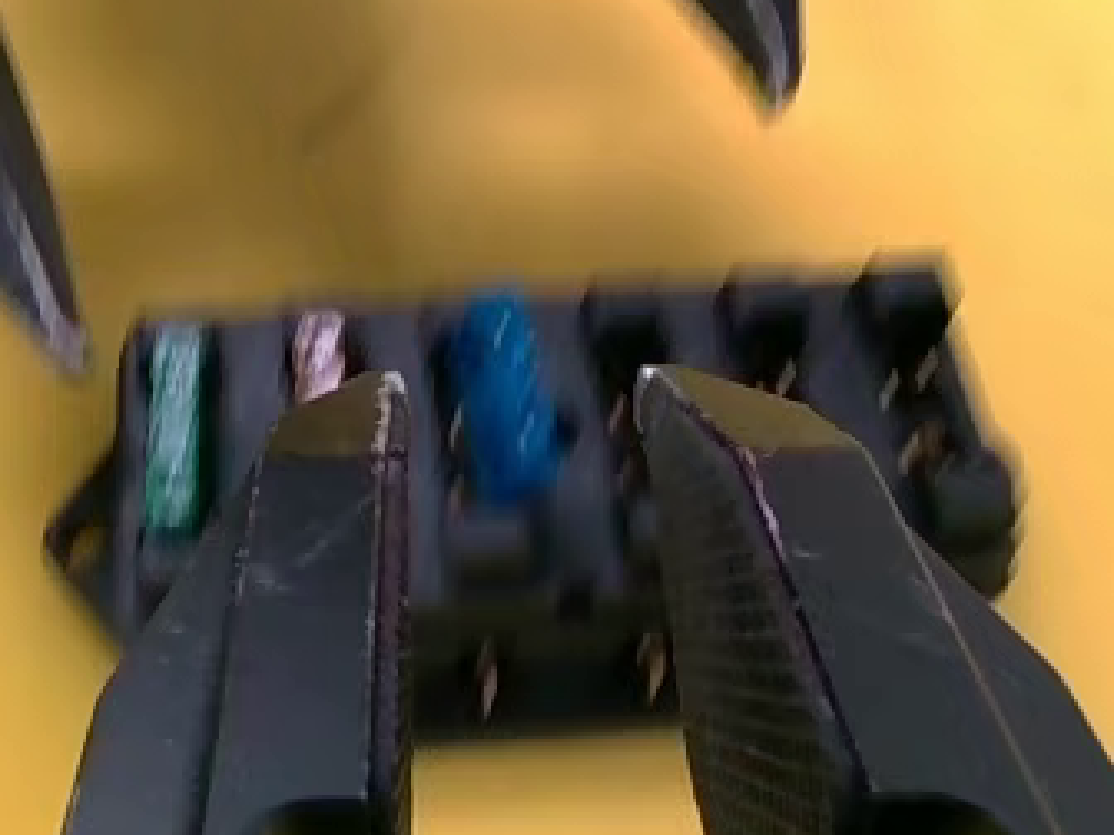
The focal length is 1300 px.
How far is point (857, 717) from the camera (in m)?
0.06
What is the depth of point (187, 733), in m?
0.06
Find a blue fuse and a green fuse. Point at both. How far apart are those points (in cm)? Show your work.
Blue fuse: at (512, 445), depth ≈ 12.7 cm
Green fuse: at (180, 346), depth ≈ 13.4 cm
Difference across the image ≈ 3.5 cm
Depth difference = 13.4 − 12.7 = 0.7 cm
Straight-line distance = √(difference across the image² + depth difference²) = √(3.5² + 0.7²) = 3.6 cm
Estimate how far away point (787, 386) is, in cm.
14.0
